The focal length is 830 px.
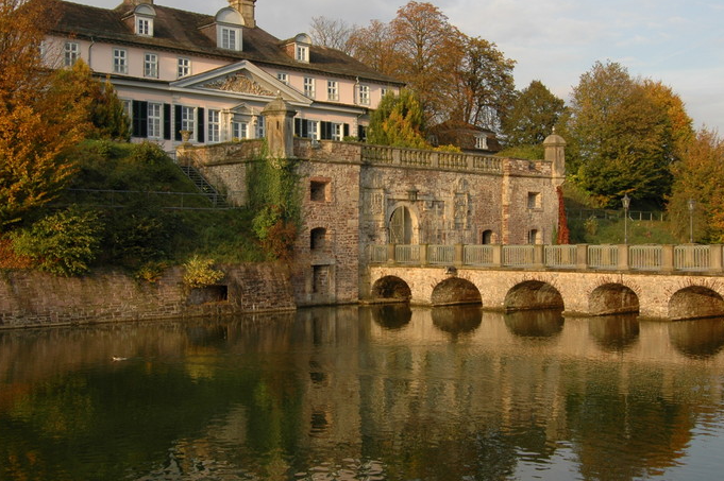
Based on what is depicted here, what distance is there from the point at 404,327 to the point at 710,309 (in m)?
10.9

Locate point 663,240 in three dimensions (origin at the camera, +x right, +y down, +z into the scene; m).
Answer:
(19.54, -0.01, 53.93)

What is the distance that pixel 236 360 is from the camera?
21.4 meters

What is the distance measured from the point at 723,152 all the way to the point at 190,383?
4512cm

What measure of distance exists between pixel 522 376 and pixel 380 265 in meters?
17.6

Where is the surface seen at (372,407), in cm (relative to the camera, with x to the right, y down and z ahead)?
(21, 327, 1643)

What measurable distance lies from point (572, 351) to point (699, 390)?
213 inches

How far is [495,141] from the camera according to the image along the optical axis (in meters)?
67.8

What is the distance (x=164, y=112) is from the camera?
140 feet

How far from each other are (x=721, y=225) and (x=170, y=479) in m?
47.3

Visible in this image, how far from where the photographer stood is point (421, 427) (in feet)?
48.8

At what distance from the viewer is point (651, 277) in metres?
28.0

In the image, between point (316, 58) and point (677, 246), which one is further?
point (316, 58)

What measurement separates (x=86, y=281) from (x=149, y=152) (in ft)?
31.6

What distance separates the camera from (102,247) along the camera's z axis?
96.0 feet

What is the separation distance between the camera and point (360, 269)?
36.5 metres

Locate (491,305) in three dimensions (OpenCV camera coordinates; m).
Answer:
(5.07, 2.53, 32.67)

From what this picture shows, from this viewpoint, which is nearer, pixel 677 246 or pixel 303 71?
pixel 677 246

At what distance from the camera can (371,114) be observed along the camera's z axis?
4838 cm

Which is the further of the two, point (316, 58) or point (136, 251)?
point (316, 58)

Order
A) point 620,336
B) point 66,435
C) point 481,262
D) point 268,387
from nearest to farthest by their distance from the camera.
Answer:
point 66,435 → point 268,387 → point 620,336 → point 481,262

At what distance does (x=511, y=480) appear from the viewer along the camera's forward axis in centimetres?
1194

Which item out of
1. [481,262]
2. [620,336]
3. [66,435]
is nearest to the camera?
[66,435]
